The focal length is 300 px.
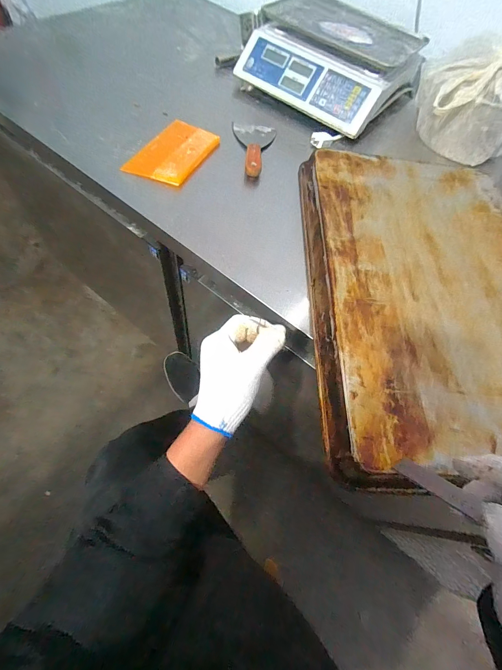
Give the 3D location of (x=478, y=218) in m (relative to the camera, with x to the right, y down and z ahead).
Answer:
(0.395, -0.202, 0.528)

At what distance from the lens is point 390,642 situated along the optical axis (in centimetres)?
94.6

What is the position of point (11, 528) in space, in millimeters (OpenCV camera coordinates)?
(-729, 589, 925)

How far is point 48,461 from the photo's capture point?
40.20 inches

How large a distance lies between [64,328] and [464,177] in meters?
1.350

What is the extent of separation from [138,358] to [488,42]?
1.295 meters

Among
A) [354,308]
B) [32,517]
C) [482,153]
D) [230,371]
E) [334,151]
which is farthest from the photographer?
[32,517]

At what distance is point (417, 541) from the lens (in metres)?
0.993

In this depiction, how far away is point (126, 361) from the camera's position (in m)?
1.189

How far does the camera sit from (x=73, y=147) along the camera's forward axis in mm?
561

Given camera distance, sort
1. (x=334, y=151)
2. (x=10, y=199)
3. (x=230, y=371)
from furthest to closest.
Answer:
(x=10, y=199) > (x=334, y=151) > (x=230, y=371)

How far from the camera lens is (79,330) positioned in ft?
3.997

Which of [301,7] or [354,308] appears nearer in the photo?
[354,308]

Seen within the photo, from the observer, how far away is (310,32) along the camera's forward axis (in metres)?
0.685

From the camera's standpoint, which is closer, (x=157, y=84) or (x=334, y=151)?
(x=334, y=151)

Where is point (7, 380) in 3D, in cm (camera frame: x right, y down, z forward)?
(-88.9, 16.4, 111.0)

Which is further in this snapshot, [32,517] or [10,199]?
[10,199]

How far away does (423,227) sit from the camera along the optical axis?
1.649 feet

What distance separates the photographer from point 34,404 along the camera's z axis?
1.080 metres

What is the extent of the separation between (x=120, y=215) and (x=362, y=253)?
0.463 metres

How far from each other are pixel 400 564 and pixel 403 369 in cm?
100.6

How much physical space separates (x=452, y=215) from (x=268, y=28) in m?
0.599

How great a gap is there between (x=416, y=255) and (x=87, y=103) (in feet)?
2.362
